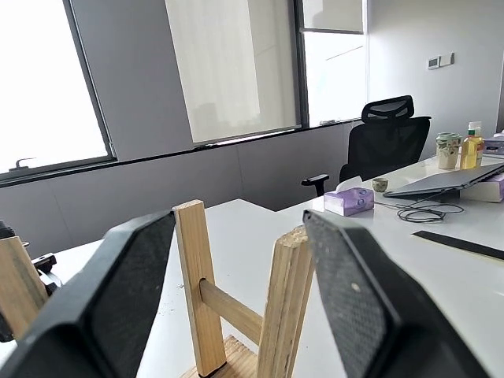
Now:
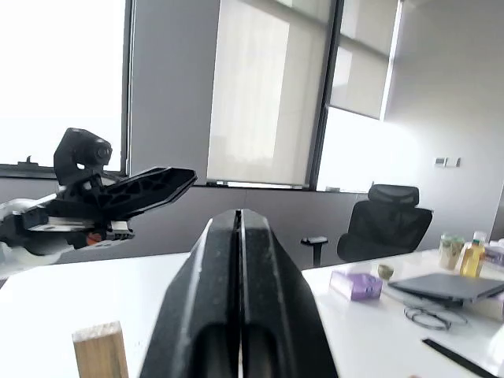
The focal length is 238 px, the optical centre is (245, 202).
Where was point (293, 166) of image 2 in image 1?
[279, 109]
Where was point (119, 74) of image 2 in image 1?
[73, 55]
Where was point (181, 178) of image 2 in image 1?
moved
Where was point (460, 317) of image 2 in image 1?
[456, 207]
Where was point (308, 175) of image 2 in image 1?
[298, 114]
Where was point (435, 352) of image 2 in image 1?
[427, 241]
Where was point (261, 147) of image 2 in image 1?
[241, 97]
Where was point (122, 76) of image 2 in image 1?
[77, 57]
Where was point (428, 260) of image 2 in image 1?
[428, 166]
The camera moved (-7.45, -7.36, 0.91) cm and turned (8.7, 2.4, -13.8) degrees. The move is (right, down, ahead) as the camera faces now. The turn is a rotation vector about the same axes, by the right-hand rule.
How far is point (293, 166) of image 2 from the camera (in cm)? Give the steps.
Match in image 1: (279, 109)
Lens distortion: small
With the camera's turn undone = (279, 109) rotated by (-8.7, -2.4, 13.8) degrees = (284, 158)
Parallax in x = 284 - 293 = -9 px, too small to triangulate
Estimated depth ~ 202.3 cm
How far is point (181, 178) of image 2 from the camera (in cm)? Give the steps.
Match in image 1: it moved, so can't triangulate
Estimated depth ~ 24.3 cm
